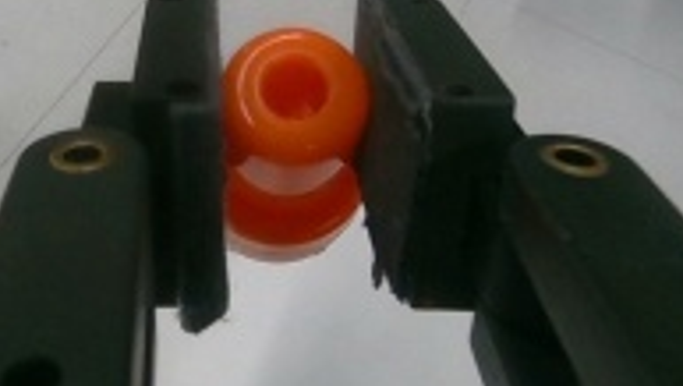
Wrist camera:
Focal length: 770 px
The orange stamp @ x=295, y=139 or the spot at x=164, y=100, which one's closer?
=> The spot at x=164, y=100
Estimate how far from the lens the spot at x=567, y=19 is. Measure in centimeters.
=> Around 27.4 centimeters
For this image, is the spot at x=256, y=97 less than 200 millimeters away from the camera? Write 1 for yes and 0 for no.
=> 1
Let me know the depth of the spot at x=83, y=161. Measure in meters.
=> Around 0.077 meters
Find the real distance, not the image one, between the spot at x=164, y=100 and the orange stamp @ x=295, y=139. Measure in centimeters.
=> Around 2.5 centimeters
